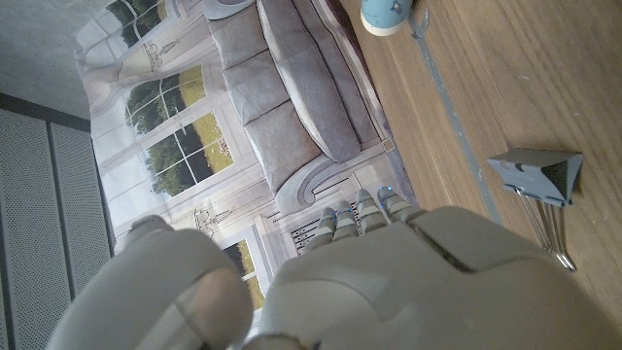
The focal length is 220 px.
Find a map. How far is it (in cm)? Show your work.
Position in the image: (386, 15)
Edges: (361, 18), (407, 18)
Size in the image = 407 − 361 = 46 px
Real size ≈ 5.8 cm
Depth = focal length × real size / size in the image = 220 × 5.8 / 46 = 27.7 cm
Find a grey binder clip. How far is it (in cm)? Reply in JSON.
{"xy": [539, 175], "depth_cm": 15.4}
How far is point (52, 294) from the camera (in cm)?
104.5
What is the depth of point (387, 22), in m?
0.271
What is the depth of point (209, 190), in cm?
64.6
